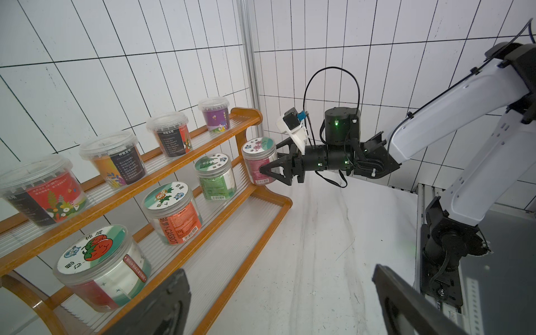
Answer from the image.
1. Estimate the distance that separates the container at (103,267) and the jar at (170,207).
10.4 centimetres
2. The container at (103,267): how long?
11.0 centimetres
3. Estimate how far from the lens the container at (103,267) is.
24.8 centimetres
